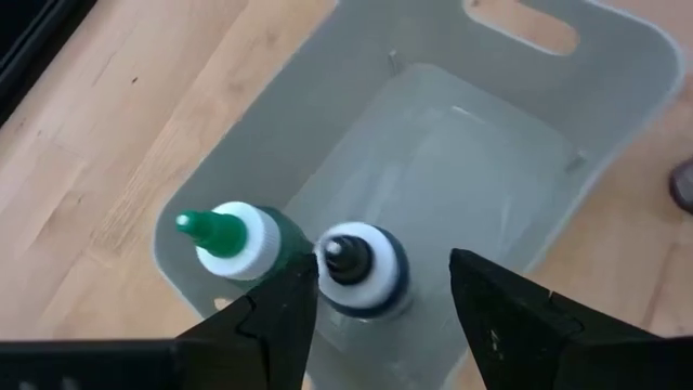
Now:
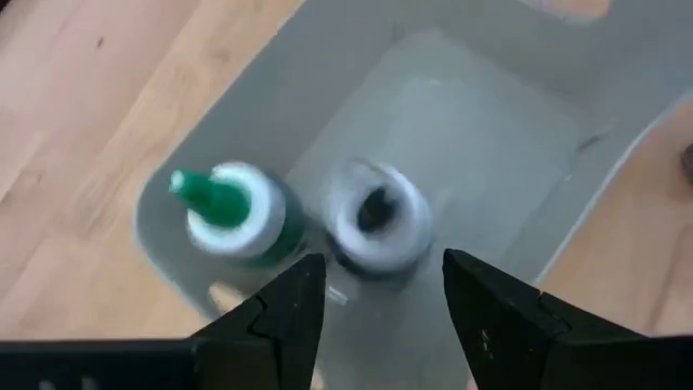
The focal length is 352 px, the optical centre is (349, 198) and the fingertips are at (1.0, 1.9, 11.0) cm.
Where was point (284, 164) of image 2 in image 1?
[284, 196]
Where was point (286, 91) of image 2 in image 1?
[285, 128]
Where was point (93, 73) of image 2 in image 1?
[127, 106]
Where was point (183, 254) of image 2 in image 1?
[193, 273]
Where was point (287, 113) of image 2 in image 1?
[286, 148]
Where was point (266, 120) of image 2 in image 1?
[267, 155]
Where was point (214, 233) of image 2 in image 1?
[215, 261]
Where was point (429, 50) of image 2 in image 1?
[426, 83]
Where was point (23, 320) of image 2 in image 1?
[60, 324]
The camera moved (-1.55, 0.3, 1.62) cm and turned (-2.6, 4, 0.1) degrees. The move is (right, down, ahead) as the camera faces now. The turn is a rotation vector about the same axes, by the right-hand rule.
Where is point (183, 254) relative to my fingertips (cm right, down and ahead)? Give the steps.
In image 1: (193, 273)
Lens distortion: small
Corrected for the turn = (193, 273) rotated by (2.6, -4, -0.1) degrees = (164, 259)
Parallax in x = 164 − 183 = -19 px
Pixels from centre = 164 − 349 = -185 px
Depth = (focal length × move right − pixels from centre × move ahead) / parallax = (352 × (-1.55) − (-185) × 1.62) / (-19) = (-545.6 − (-299.7)) / (-19) = -245.9 / (-19) = 12.9 cm
Right of the camera = (x − centre x) × depth / focal length = (183 − 349) × 12.9 / 352 = -6.1 cm
Down from the camera = (y − centre y) × depth / focal length = (254 − 198) × 12.9 / 352 = 2.1 cm
Offset = (right, down, depth) − fingertips = (-6.1, 2.1, 12.9) − (1.0, 1.9, 11.0) = (-7.1, 0.2, 1.9) cm
Would closing now pinch that exact spot? no
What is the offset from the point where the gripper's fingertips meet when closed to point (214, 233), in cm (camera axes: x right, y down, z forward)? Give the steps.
In image 1: (215, 261)
Lens distortion: small
Corrected for the turn = (215, 261) rotated by (2.6, -4, -0.1) degrees = (187, 247)
Parallax in x = 187 − 214 = -27 px
Pixels from centre = 187 − 349 = -162 px
Depth = (focal length × move right − pixels from centre × move ahead) / parallax = (352 × (-1.55) − (-162) × 1.62) / (-27) = (-545.6 − (-262.44)) / (-27) = -283.16 / (-27) = 10.5 cm
Right of the camera = (x − centre x) × depth / focal length = (214 − 349) × 10.5 / 352 = -4.0 cm
Down from the camera = (y − centre y) × depth / focal length = (233 − 198) × 10.5 / 352 = 1.0 cm
Offset = (right, down, depth) − fingertips = (-4.0, 1.0, 10.5) − (1.0, 1.9, 11.0) = (-5.0, -0.9, -0.5) cm
Would closing now pinch that exact spot? no
